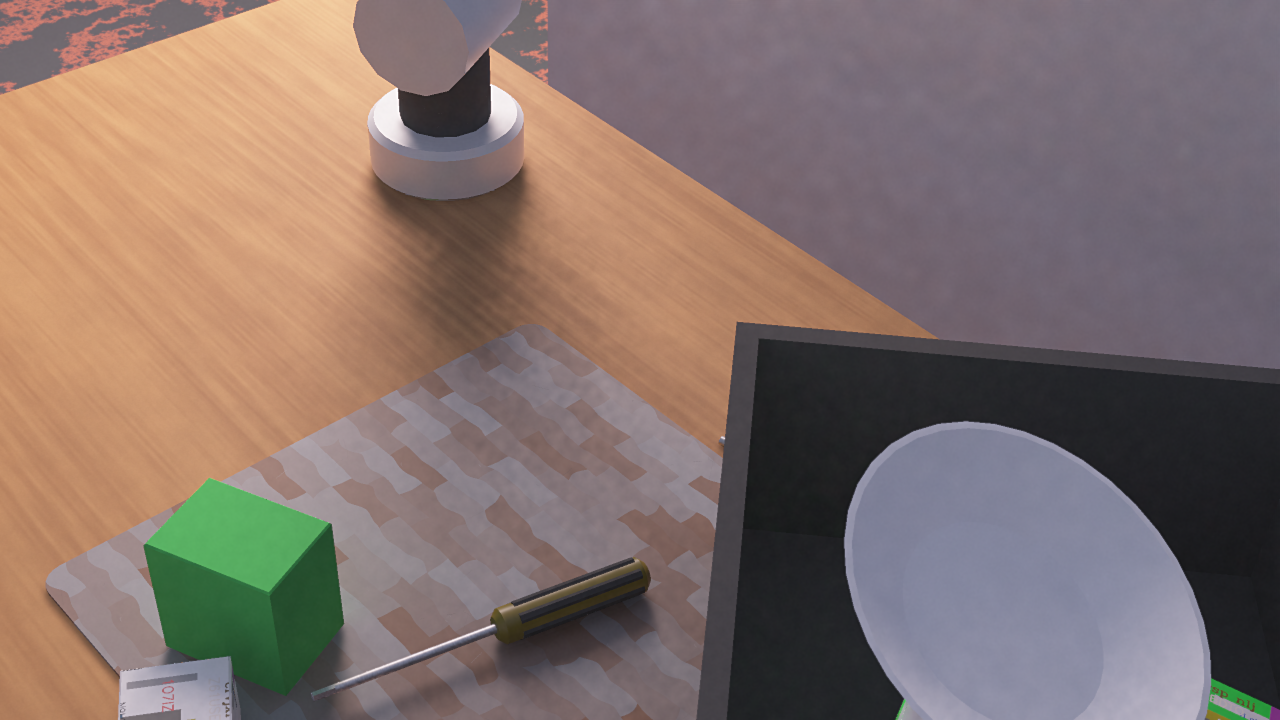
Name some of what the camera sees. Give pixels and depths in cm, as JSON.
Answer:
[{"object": "screwdriver", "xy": [531, 614], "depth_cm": 75.1}]

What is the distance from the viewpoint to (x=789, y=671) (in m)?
0.747

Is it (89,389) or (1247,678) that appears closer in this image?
(1247,678)

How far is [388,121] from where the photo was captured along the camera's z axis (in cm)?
102.9

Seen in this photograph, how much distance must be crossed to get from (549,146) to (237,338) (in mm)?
255

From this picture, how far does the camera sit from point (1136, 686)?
0.635 meters

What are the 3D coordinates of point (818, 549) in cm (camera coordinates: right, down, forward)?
(8.4, 9.0, 80.5)

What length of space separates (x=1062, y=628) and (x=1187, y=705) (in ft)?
0.171

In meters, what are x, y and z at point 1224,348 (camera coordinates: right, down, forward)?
(0.348, -0.007, 1.013)

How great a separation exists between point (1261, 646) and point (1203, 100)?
13.13 inches

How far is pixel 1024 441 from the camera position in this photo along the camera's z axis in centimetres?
66.8

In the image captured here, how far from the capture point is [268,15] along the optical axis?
1197 mm

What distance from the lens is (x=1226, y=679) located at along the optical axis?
750mm

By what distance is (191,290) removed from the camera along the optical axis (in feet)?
3.126

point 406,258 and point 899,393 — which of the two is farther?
point 406,258

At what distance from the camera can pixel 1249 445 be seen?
74.8 cm

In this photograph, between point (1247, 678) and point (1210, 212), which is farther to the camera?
point (1210, 212)

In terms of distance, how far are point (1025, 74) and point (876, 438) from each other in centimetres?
37.0
